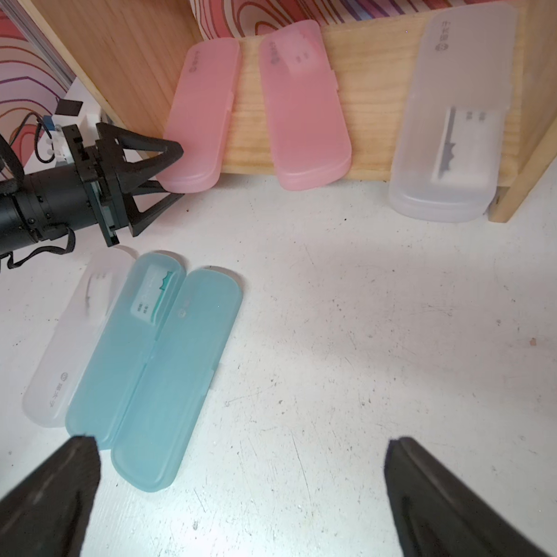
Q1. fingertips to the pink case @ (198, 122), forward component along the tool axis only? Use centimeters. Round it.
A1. Still 35 cm.

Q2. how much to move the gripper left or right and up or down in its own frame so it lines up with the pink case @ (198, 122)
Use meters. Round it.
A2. Move the gripper 0.06 m to the left and 0.08 m up.

